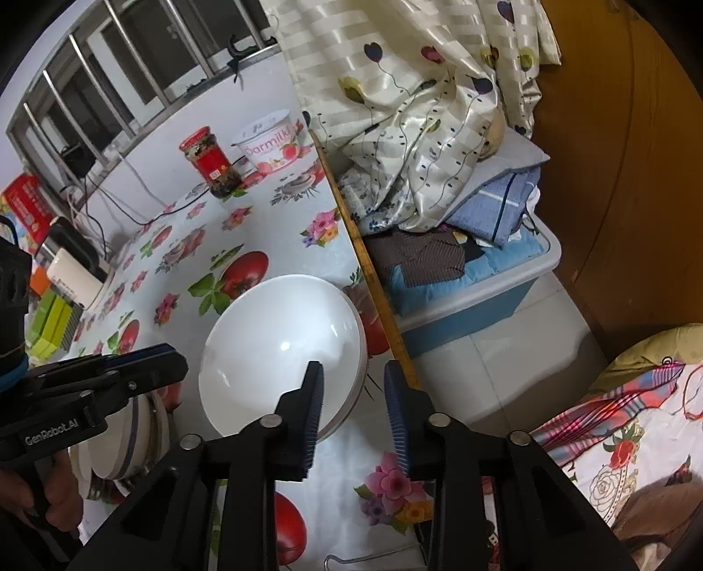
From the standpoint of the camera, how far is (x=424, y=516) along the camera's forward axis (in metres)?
0.119

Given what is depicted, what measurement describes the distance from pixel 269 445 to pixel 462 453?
0.182ft

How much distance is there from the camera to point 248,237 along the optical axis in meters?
0.326

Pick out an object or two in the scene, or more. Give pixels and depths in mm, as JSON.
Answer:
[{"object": "blue storage bin", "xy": [475, 290], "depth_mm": 545}]

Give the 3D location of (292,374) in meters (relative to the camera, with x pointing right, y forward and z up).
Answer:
(-0.040, 0.176, -0.052)

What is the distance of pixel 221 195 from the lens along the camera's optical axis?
0.436 metres

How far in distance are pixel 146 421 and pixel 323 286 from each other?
187 millimetres

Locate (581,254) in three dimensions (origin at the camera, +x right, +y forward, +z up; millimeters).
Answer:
(728, 612, 141)

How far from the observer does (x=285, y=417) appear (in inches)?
3.25

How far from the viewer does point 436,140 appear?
380 millimetres

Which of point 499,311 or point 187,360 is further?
point 499,311

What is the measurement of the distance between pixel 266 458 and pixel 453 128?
1.529 feet

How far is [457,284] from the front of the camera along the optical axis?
549 mm

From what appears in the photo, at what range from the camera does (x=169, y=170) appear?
1.886 ft

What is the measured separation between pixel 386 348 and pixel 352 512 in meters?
0.116

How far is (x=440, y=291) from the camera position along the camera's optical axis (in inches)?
21.83

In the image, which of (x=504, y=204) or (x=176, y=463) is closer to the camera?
(x=176, y=463)

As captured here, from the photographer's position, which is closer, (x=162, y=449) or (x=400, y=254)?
(x=162, y=449)
